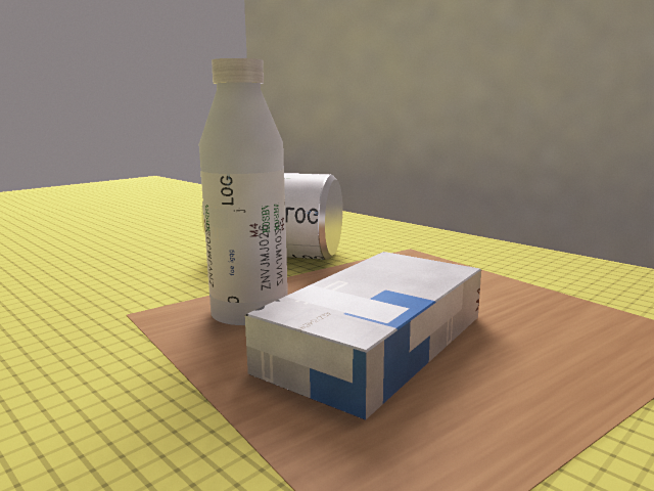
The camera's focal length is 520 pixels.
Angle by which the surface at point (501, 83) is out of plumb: 0°
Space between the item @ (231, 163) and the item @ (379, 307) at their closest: 1.4 in
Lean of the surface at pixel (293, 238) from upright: 19°
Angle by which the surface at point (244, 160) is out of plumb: 0°
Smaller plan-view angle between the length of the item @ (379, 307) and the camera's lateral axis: 54°
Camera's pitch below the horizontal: 15°
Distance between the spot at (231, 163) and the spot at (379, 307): 4.7 in
